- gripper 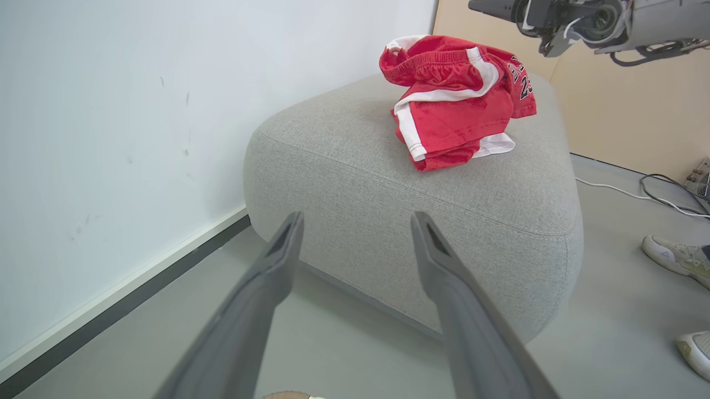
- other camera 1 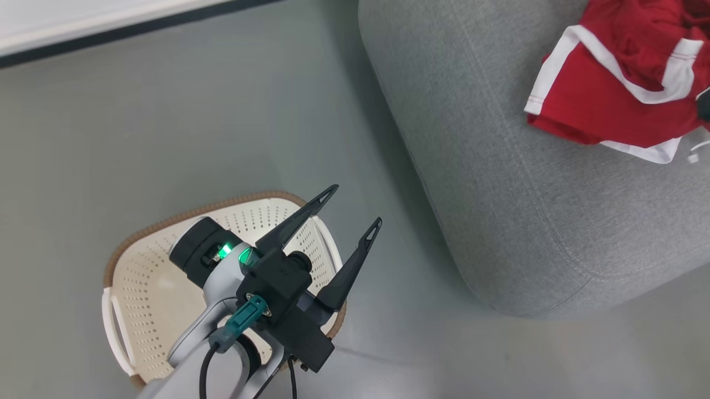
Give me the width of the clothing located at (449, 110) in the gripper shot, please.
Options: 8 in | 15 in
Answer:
8 in
